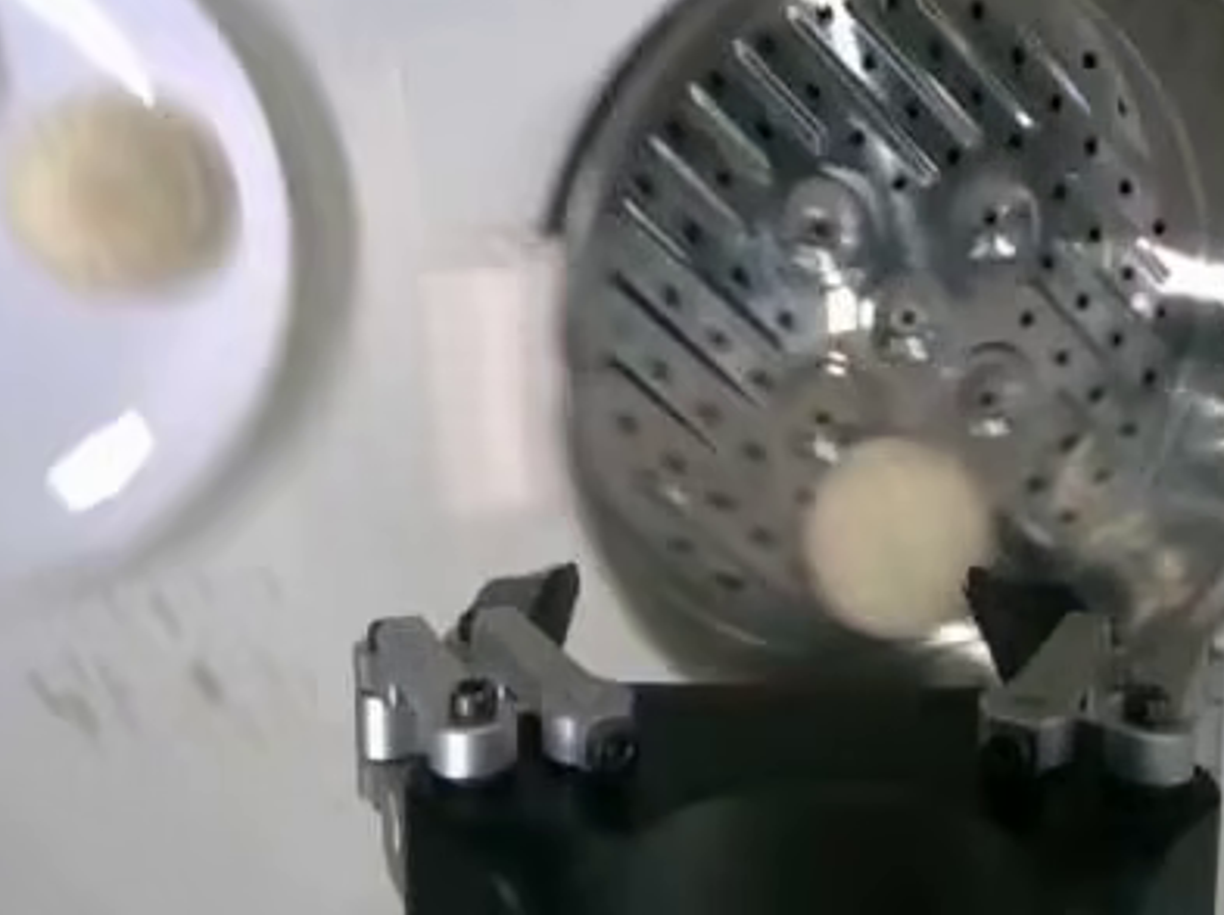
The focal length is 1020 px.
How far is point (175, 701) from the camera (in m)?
0.47
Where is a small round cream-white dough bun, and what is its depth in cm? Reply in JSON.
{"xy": [116, 185], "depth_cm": 43.6}
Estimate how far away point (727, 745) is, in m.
0.15
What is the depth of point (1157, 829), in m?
0.14
